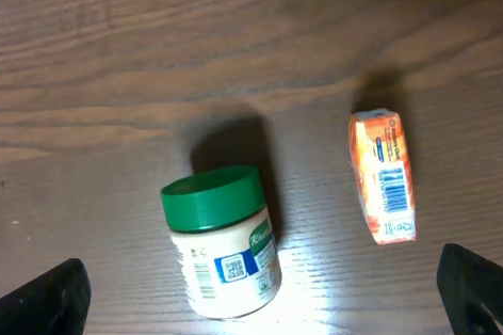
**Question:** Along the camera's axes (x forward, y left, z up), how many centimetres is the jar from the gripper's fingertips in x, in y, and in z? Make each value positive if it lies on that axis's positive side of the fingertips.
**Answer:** [10.5, 2.3, 0.8]

